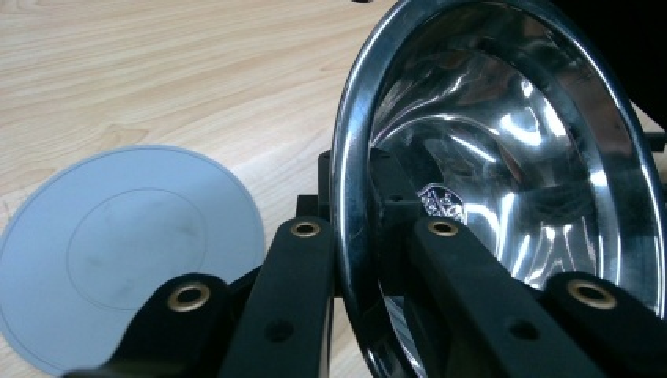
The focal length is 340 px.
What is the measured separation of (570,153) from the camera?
167 millimetres

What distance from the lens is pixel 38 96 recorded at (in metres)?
0.262

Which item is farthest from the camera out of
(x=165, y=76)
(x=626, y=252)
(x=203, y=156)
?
(x=165, y=76)

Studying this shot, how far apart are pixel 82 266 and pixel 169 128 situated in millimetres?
119

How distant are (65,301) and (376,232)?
217mm

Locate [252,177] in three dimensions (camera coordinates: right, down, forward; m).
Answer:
(-0.065, -0.010, 0.274)

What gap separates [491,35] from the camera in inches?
5.68

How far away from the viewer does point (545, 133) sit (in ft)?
0.558

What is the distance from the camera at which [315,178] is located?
0.940 feet

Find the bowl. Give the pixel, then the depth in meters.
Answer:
(510,142), 0.173 meters

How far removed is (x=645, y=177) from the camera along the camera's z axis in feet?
0.485

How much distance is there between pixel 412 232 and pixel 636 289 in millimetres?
133

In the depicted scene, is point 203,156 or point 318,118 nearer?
point 203,156

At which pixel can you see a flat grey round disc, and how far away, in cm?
(125, 252), 22.3 cm

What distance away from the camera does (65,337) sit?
0.642ft

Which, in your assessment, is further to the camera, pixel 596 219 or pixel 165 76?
pixel 165 76

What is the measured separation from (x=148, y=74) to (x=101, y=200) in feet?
0.405

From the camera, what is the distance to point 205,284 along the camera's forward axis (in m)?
0.064

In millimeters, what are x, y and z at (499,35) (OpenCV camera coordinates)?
(71, -66, 145)
